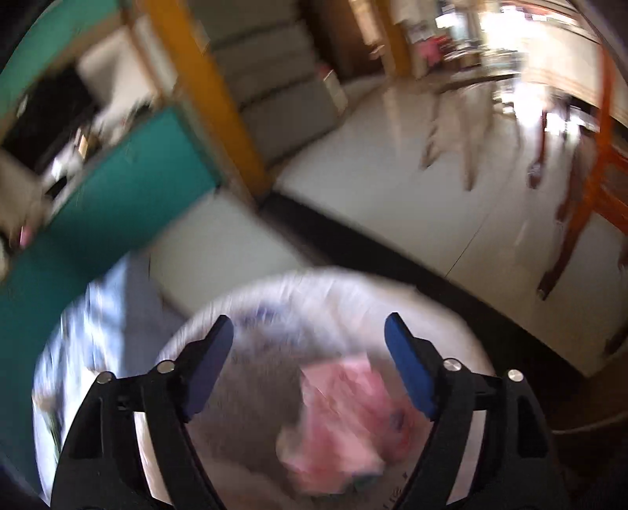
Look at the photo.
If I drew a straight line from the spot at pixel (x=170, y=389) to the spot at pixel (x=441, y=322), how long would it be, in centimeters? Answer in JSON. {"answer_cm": 16.2}
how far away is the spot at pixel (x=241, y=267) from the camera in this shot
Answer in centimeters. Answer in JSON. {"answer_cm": 104.6}
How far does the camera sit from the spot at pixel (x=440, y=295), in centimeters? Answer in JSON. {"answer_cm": 63.1}
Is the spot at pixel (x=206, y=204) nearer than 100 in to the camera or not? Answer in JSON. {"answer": true}
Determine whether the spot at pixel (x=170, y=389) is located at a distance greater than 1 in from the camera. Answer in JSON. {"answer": true}
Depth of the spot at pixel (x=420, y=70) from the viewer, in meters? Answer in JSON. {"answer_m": 2.572}
